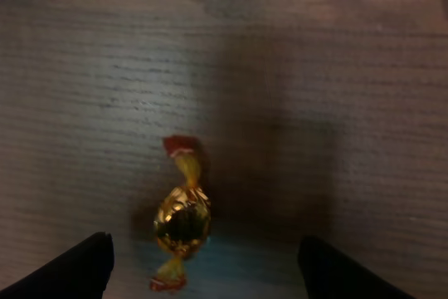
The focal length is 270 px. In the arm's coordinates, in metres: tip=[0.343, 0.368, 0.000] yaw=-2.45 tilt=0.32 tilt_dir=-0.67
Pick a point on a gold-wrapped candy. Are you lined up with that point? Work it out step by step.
Gold-wrapped candy: at (183, 220)
Where the gripper would land: (210, 235)
Error right in the picture ≈ -0.009 m
Error up in the picture ≈ 0.008 m
Picture right, in the arm's axes = (cos(yaw), sin(yaw)) = (cos(-2.45), sin(-2.45)) = (-0.770, -0.638)
Picture up, in the arm's axes = (-sin(yaw), cos(yaw)) = (0.638, -0.770)
Move = error right × picture right + error up × picture up = -0.009 × (-0.770, -0.638) + 0.008 × (0.638, -0.770) = (0.012, 0.000) m
New position = tip + move = (0.343, 0.368) + (0.012, 0.000) = (0.355, 0.368) m
Distance to move = √(0.012² + 0.000²) = 0.012 m
Lined up (within 0.02 m)? 0.012 < 0.02, so yes
